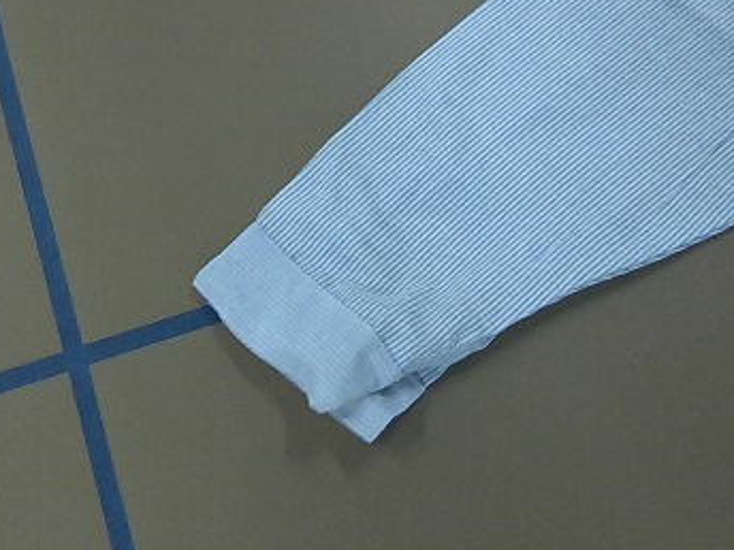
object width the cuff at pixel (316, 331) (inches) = 1.7
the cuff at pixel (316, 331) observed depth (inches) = 18.1
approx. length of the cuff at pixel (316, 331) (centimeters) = 11.3
